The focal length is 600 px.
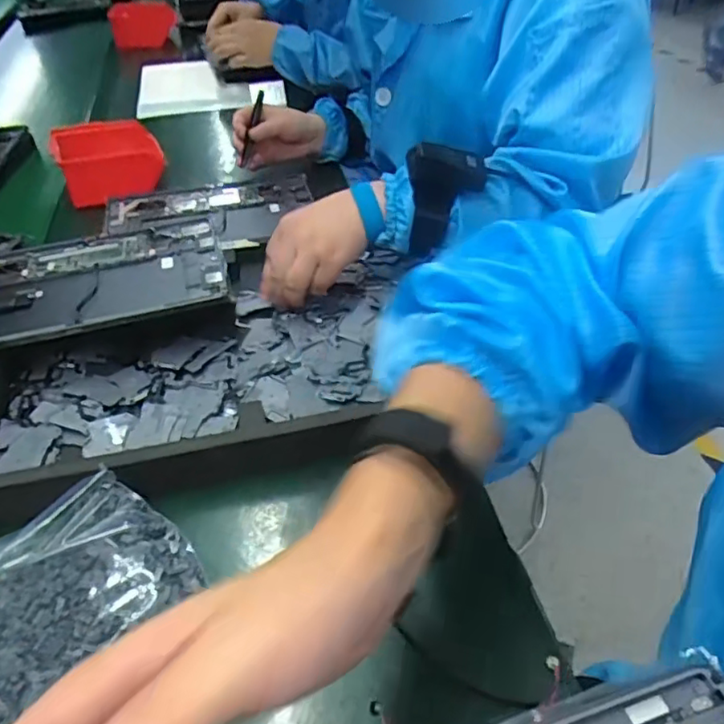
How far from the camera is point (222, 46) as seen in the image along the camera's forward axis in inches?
40.86

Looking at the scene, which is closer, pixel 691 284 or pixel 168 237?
pixel 691 284

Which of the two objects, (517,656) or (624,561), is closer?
(517,656)

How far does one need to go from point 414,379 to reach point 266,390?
0.734ft

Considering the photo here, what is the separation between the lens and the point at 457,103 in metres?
0.625

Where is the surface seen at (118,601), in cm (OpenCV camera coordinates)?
(-14.6, 14.4, 36.3)

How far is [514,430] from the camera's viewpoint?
0.964 feet

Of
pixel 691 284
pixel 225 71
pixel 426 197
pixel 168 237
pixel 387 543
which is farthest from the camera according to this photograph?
pixel 225 71

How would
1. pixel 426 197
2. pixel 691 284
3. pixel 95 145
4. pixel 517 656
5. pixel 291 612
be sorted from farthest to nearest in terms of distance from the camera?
pixel 95 145 > pixel 426 197 > pixel 517 656 > pixel 691 284 > pixel 291 612

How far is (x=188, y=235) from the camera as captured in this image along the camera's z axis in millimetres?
611

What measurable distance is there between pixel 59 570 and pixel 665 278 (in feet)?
1.277

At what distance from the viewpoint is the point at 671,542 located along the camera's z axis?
1.160 m

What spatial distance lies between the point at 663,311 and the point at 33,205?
40.48 inches

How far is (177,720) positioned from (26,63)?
2.026 m

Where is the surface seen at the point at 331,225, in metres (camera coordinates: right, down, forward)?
(-0.026, -0.119, 0.527)

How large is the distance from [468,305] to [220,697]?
0.194 m

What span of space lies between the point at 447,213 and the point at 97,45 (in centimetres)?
142.5

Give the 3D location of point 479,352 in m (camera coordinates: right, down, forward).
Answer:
(0.055, -0.004, 0.284)

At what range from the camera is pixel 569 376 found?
0.995ft

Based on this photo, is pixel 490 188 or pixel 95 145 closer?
pixel 490 188

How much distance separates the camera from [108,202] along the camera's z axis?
2.516ft

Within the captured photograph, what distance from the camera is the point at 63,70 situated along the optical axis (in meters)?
1.602

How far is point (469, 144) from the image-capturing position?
65.8 cm
